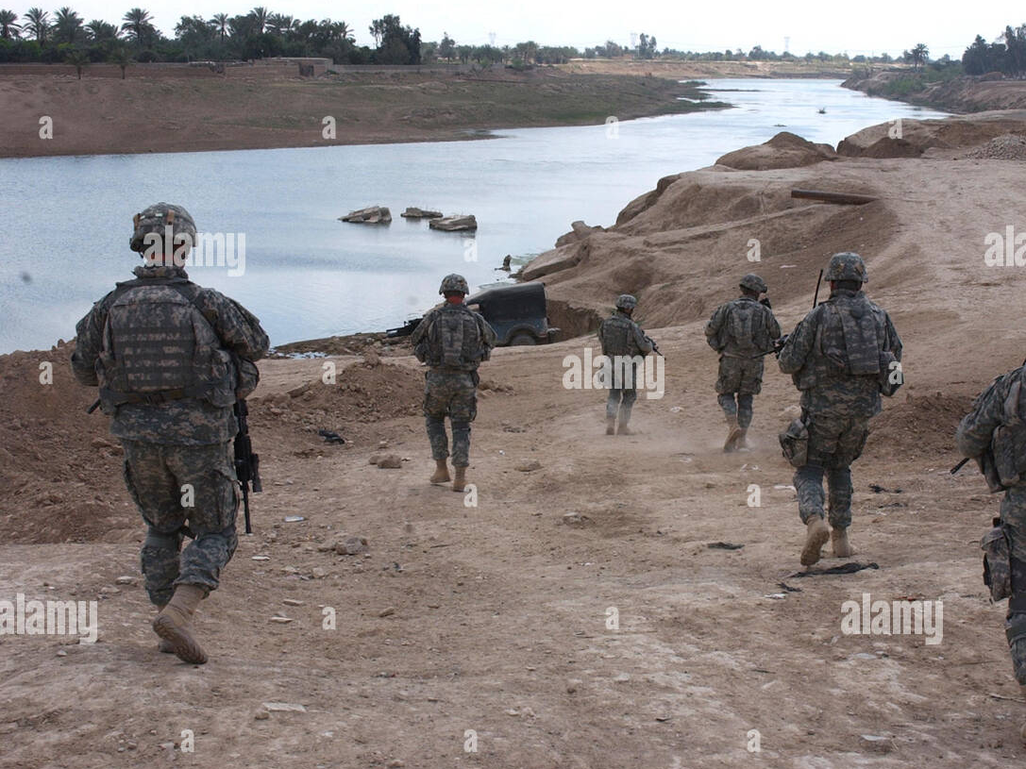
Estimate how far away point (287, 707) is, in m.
4.777
